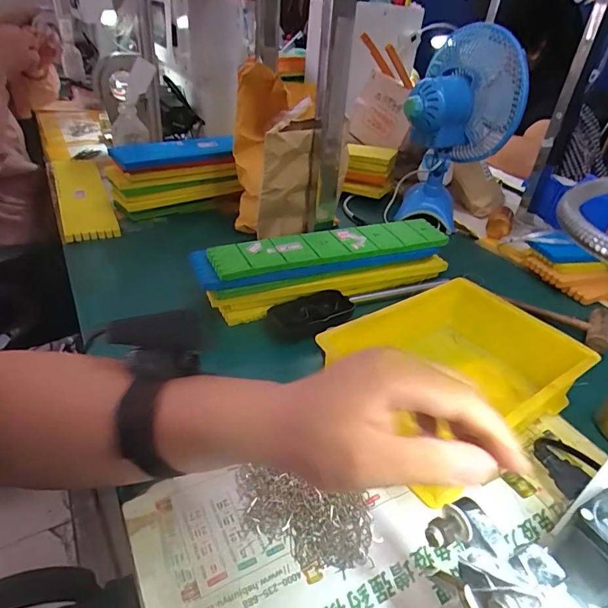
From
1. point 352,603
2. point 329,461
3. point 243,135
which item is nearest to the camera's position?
point 329,461

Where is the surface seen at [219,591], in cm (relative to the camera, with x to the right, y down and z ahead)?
(-5.9, 20.1, 30.6)

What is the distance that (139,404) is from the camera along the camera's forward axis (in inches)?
10.73

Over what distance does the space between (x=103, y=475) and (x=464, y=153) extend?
74.9 centimetres

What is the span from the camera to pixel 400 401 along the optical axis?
22.1 centimetres

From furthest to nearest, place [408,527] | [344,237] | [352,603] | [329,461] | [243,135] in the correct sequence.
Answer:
1. [243,135]
2. [344,237]
3. [408,527]
4. [352,603]
5. [329,461]

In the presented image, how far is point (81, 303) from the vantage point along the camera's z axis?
0.577 meters

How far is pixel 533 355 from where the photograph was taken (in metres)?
0.518

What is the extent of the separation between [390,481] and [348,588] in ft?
0.539

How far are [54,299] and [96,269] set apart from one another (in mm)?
370

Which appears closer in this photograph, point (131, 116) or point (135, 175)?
point (135, 175)

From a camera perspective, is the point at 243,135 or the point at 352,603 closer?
the point at 352,603

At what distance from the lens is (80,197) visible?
0.774 metres

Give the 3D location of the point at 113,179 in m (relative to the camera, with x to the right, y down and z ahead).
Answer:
(-0.323, -0.210, 0.741)

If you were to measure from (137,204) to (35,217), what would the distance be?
0.358 meters

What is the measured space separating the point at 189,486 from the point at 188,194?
0.553 metres

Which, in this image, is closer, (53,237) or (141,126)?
(141,126)

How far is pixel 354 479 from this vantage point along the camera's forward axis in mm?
209

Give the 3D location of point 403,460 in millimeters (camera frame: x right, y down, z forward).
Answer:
(47, 74, 206)

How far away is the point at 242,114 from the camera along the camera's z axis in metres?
0.687

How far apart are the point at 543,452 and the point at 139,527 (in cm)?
33.9

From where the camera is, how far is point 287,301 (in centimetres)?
56.8

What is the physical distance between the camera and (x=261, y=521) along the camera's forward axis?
1.137 feet
